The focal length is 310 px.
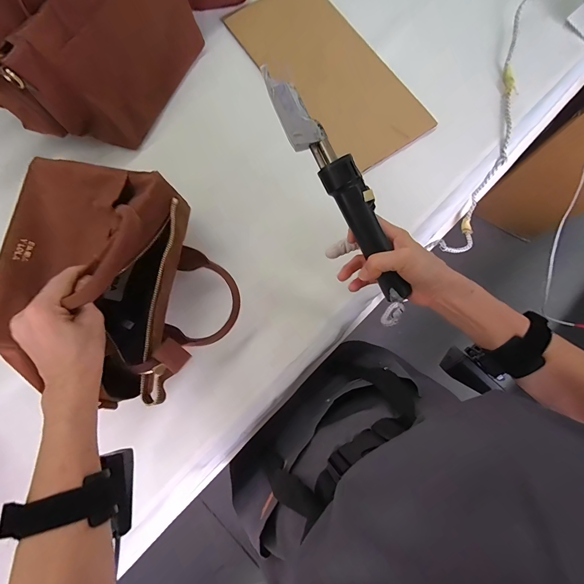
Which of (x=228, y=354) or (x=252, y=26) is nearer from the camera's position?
(x=228, y=354)

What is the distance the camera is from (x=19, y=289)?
13.94 inches

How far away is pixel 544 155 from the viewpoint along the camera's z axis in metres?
1.050

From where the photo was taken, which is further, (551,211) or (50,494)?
(551,211)

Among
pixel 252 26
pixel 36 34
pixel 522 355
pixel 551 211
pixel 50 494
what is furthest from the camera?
pixel 551 211

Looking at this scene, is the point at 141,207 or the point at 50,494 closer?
the point at 50,494

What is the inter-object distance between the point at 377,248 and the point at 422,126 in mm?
327

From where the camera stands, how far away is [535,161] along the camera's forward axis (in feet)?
3.578

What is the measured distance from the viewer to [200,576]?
18.45 inches

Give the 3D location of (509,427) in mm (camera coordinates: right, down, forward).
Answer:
(141, 88, 202)

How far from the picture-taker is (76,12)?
0.393 metres

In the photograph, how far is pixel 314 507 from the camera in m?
0.302

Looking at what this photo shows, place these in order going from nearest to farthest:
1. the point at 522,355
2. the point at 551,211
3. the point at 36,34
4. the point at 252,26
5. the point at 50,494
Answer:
the point at 50,494 → the point at 522,355 → the point at 36,34 → the point at 252,26 → the point at 551,211

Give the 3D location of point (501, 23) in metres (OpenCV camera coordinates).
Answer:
(0.380, -0.488, 0.568)

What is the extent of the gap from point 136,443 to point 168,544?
20.1cm

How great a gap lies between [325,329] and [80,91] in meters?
0.465

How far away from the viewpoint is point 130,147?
0.504m

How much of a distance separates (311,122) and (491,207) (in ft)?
4.533

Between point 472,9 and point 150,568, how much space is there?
1.097m

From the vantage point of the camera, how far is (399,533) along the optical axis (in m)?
0.188

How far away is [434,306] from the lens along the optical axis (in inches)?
13.45

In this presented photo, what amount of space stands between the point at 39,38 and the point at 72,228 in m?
0.221

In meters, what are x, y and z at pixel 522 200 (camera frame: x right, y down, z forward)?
(0.920, -0.366, 1.250)
